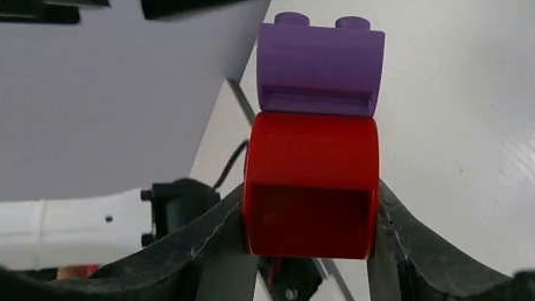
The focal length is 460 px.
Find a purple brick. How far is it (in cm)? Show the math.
Location: (317, 70)
Edge pixels: (258, 60), (381, 67)
Size in pixels = sqrt((381 - 258)^2 + (67 - 60)^2) = 123 px
Real size: about 3.0 cm
Distance = focal length * real size / size in pixels = 460 * 3.0 / 123 = 11.2 cm
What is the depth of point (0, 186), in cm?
68.2
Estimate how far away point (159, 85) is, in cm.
69.7
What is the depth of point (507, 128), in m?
0.305
